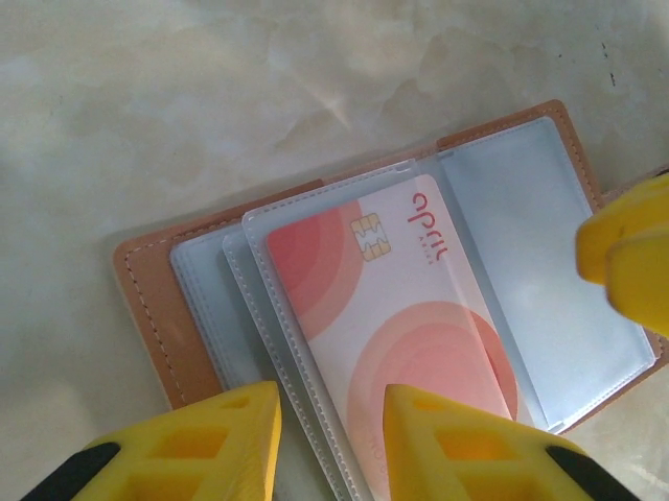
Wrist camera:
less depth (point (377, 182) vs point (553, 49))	Point (377, 182)
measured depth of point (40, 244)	91 millimeters
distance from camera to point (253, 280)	99 millimeters
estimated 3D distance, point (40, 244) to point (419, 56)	128 millimeters
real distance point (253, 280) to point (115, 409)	42 millimeters
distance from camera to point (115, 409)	92 millimeters
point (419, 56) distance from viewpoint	142 millimeters
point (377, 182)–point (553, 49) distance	119 millimeters
